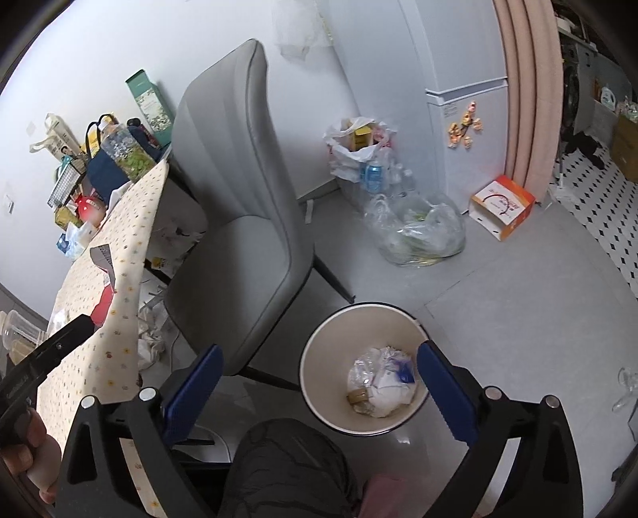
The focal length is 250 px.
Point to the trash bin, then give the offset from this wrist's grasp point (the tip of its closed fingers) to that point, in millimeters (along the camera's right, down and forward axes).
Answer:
[319, 359], offset (0, 138, 350)

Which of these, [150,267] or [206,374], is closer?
[206,374]

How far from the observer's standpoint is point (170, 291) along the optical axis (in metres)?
0.68

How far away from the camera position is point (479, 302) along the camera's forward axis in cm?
73.5

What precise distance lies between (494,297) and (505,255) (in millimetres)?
203

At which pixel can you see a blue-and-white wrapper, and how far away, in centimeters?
(389, 375), 56.8 centimeters

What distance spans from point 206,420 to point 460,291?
118.2cm

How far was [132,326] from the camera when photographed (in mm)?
226

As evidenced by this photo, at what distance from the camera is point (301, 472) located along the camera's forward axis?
0.24 m

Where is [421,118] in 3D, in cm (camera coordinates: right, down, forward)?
(33.5, -50.9, 63.3)

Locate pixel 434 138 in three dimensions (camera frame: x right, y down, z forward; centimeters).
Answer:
(37.9, -44.4, 65.5)

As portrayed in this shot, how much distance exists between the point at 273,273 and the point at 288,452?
1.233ft

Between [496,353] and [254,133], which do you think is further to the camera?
[496,353]

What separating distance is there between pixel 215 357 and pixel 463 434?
0.11m

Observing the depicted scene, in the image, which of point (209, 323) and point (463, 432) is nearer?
point (463, 432)

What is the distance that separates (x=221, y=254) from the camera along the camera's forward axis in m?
0.67

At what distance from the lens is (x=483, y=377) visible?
606mm

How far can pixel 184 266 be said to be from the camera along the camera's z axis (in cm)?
71.3

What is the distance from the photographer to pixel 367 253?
1.02m
